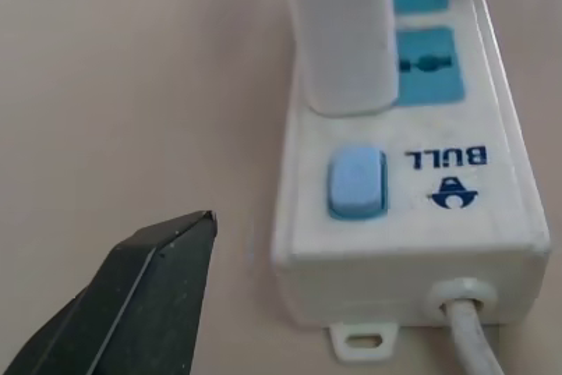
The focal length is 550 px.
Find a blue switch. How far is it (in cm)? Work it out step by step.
Pixel: (357, 173)
Edges: (328, 182), (385, 182)
Size in the image = 385 - 328 = 57 px
Physical size ≈ 1.2 cm
Depth = focal length * physical size / size in the image = 550 * 1.2 / 57 = 11.6 cm
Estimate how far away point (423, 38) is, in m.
0.147
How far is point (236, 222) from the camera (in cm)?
16.0
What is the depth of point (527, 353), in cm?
12.8
